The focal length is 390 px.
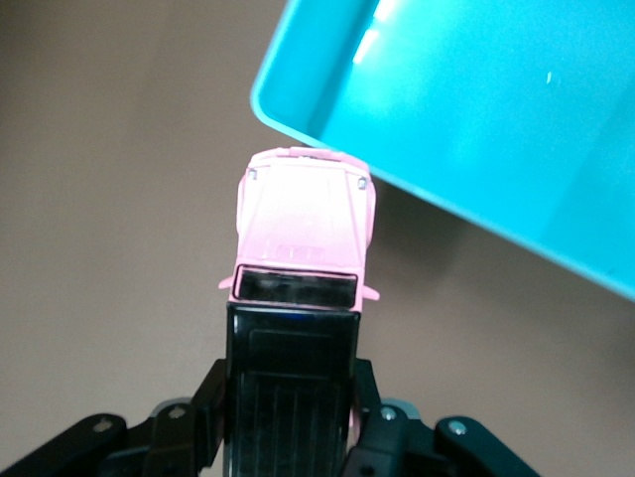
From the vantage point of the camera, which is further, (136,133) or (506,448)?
(136,133)

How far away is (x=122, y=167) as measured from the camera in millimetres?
305

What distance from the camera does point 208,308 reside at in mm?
311

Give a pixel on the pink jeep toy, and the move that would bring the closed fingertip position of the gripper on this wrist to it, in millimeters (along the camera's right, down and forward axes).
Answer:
[309, 214], offset (7, -69, -20)

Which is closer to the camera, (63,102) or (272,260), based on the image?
(272,260)

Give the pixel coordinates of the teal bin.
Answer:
[476,109]

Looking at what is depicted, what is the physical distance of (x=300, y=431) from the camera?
13.7 centimetres

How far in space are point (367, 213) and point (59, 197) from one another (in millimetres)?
284

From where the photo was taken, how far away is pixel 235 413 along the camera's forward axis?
0.445 feet

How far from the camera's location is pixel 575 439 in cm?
30.0

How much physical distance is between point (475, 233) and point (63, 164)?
0.333 meters

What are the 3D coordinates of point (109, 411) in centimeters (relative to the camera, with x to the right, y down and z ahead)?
(-18.2, 14.8, 32.8)

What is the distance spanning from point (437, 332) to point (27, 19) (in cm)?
40.9

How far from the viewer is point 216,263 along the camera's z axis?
1.008 ft

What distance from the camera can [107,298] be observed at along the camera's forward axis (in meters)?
0.317

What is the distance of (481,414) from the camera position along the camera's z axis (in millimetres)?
303

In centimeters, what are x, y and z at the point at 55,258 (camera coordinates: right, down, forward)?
(-22.1, 1.6, 31.8)

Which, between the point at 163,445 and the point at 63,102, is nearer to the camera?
the point at 163,445

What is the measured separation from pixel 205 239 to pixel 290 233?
7.19 inches
